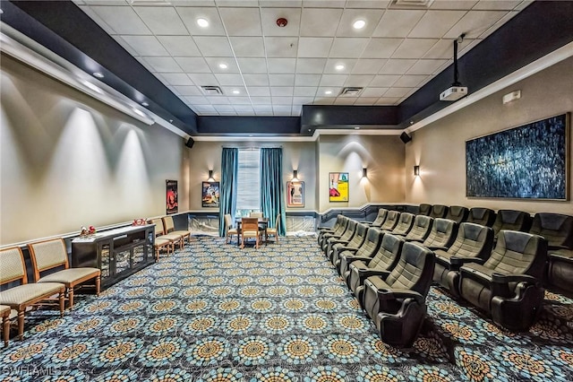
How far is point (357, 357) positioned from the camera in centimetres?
226

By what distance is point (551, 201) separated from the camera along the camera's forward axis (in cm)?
358

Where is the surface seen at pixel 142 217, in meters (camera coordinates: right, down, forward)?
(-3.50, 0.64, 5.94)

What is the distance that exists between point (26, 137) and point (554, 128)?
7.34m

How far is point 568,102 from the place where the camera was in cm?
332

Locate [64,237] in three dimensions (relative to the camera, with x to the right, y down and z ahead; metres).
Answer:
(-3.47, 0.72, 3.81)

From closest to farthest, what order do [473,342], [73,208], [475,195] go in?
[473,342] → [73,208] → [475,195]

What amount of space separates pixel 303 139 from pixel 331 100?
7.66 ft

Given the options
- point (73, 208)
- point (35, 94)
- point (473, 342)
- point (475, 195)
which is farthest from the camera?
point (475, 195)

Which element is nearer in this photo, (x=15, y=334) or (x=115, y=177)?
(x=15, y=334)

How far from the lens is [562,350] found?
2201 millimetres

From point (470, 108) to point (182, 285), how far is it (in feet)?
21.7

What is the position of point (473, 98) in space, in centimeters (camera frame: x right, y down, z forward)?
(381, -189, 497)

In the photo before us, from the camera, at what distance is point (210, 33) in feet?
11.9

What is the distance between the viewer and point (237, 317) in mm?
2971

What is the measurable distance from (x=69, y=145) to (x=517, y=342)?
20.7 ft

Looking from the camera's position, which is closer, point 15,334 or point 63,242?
point 15,334

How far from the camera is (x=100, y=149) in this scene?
4609 millimetres

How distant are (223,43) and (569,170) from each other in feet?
17.5

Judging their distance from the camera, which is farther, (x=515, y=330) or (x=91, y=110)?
(x=91, y=110)

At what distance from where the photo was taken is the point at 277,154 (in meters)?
8.64

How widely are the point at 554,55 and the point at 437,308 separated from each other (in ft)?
12.6

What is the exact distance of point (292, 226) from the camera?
8.79 m
